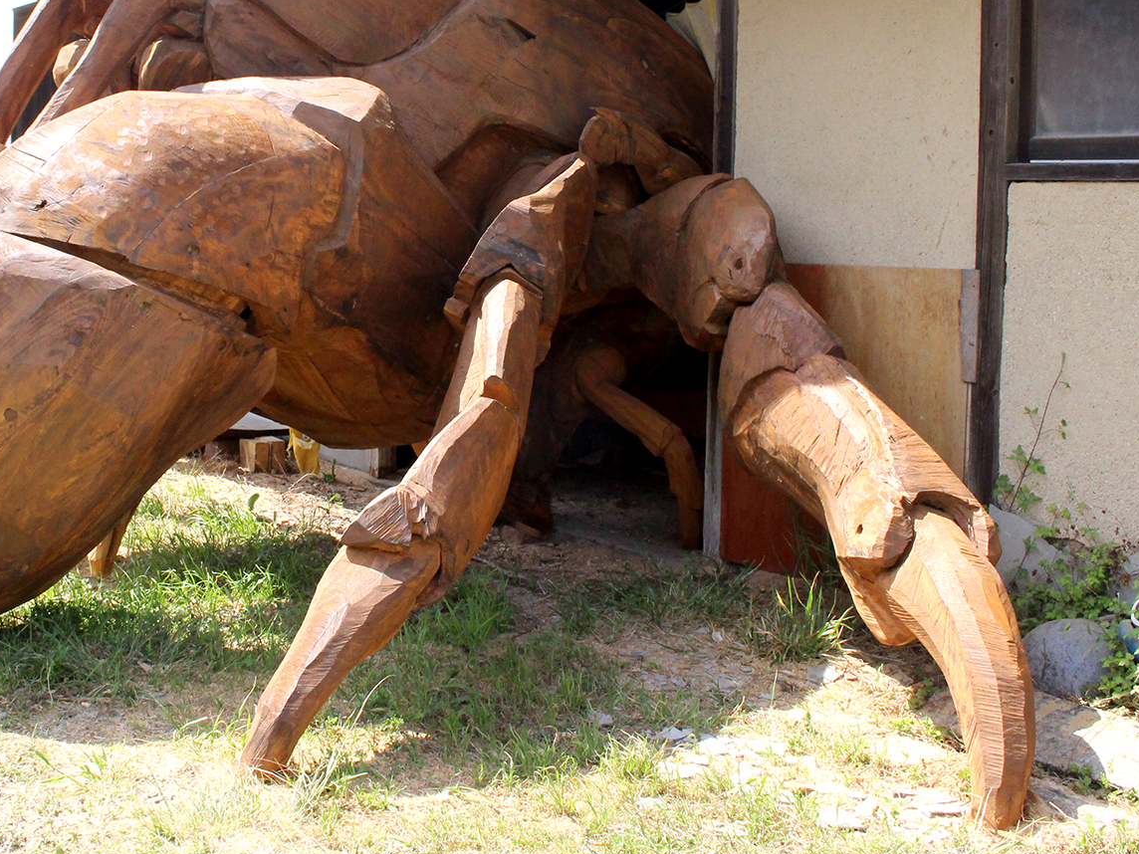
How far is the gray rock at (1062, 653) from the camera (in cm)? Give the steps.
Edges: (1025, 651), (1111, 651)
Real size ≈ 22.2 cm
Apparent size = 1111 - 1025 = 86 px
Focal length ≈ 1320 px
Depth = focal length * real size / apparent size = 1320 * 22.2 / 86 = 340.7 cm
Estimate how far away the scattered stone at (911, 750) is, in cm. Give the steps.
Edges: (880, 743), (948, 757)
Real size ≈ 16.2 cm
Apparent size = sqrt((948 - 880)^2 + (757 - 743)^2) = 69 px
Depth = focal length * real size / apparent size = 1320 * 16.2 / 69 = 309.9 cm
